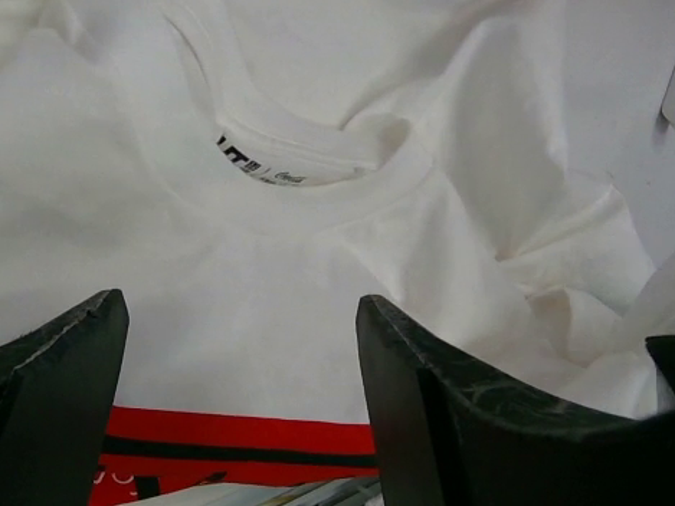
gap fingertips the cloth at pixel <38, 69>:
91 mm.
